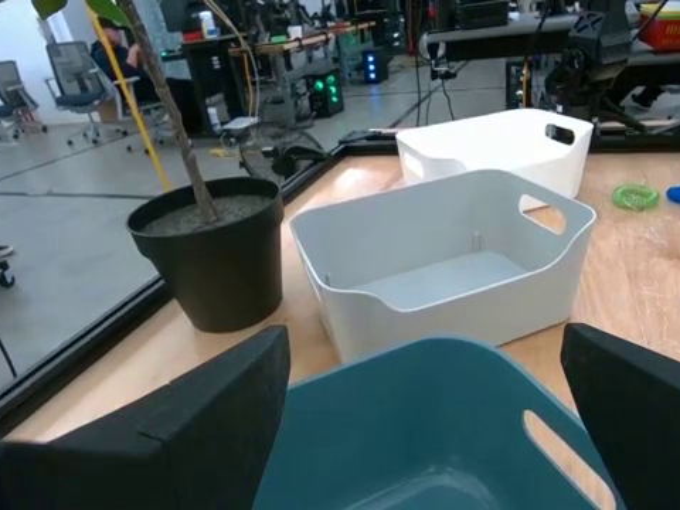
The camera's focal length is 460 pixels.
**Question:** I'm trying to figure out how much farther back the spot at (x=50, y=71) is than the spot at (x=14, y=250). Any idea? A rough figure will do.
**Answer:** around 72 in

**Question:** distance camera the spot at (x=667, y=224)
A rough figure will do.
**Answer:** around 17 in

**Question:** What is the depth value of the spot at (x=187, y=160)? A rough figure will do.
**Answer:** around 14 in

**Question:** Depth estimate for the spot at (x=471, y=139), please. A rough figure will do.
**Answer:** around 23 in

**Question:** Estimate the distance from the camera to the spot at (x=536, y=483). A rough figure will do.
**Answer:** around 7 in

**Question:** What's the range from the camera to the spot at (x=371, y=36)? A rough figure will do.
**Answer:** around 175 in

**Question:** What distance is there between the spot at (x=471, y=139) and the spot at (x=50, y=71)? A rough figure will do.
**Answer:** around 204 in

